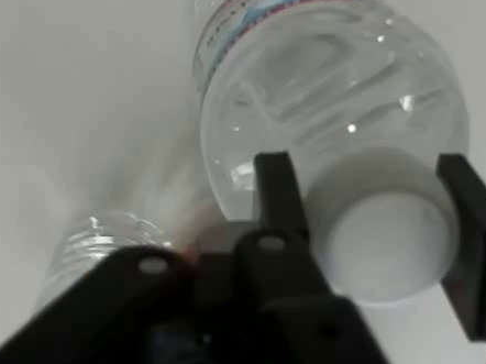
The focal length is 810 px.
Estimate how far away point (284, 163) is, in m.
0.159
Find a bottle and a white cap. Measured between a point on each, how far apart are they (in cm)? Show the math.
Bottle: at (322, 75), depth ≈ 17.7 cm
White cap: at (380, 212), depth ≈ 14.2 cm
Difference in the image plane ≈ 2.7 cm
Depth difference = 17.7 - 14.2 = 3.5 cm
Total distance = √(difference in the image plane² + depth difference²) = √(2.7² + 3.5²) = 4.4 cm
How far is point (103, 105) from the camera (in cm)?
37.8
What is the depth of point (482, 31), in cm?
36.2
